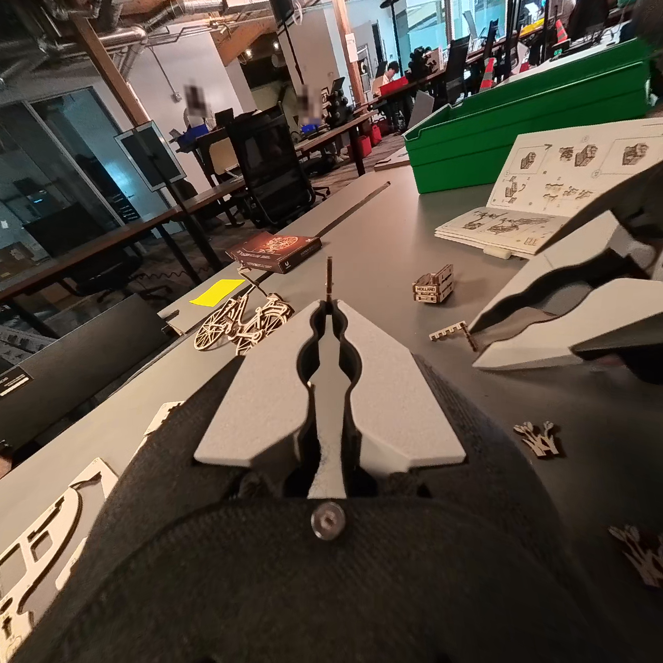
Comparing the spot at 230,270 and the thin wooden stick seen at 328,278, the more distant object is the spot at 230,270.
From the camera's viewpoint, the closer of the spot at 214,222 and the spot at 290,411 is the spot at 290,411.
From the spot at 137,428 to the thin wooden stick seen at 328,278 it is 10.3 inches.
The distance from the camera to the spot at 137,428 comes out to 11.0 inches.
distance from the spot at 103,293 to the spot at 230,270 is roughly 100.0 inches
